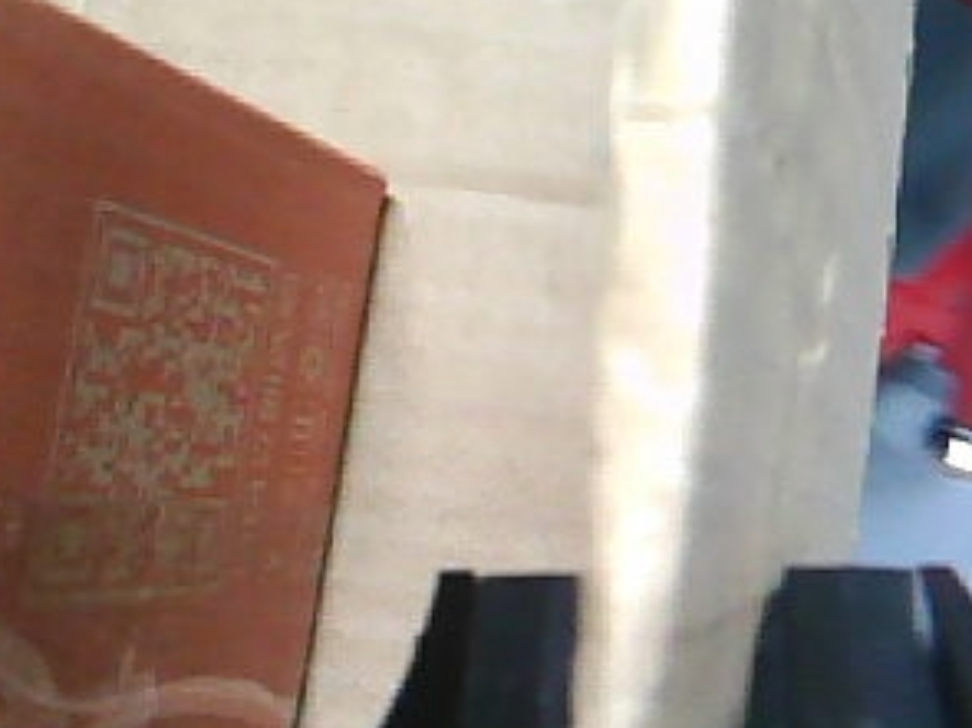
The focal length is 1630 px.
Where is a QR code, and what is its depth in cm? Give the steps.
Location: (176, 298)
Edges: (137, 499), (189, 231)
Size in the image = √((189 − 137)² + (499 − 231)²) = 273 px
Physical size ≈ 3.8 cm
Distance from the camera = focal length × physical size / size in the image = 1630 × 3.8 / 273 = 22.7 cm
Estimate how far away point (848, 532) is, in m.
0.163
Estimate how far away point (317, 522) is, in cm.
27.4
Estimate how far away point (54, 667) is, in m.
0.217
